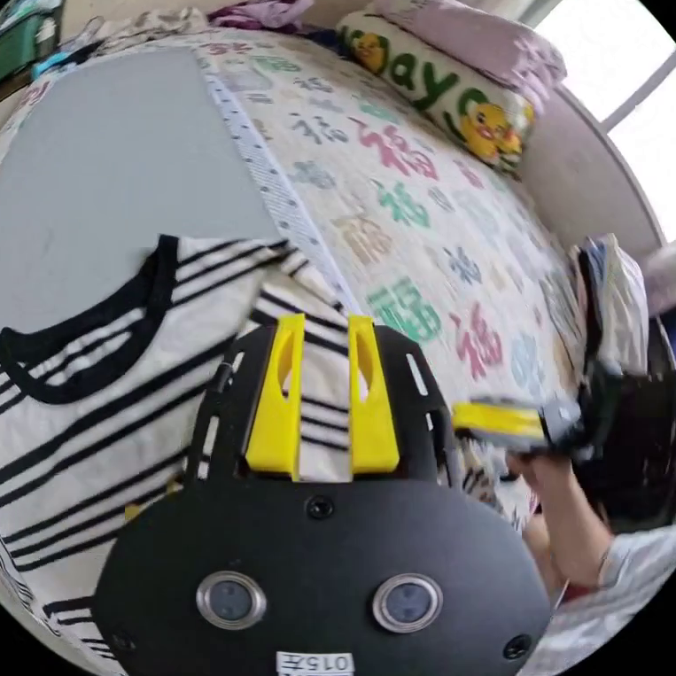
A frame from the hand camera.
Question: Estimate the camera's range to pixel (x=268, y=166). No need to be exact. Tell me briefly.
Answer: 29 centimetres.

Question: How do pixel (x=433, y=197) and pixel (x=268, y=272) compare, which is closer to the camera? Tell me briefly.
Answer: Pixel (x=268, y=272) sits closer.

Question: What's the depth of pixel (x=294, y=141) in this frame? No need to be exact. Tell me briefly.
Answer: 34 centimetres from the camera.

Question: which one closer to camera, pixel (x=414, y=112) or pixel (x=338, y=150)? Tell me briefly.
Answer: The closer one is pixel (x=338, y=150).

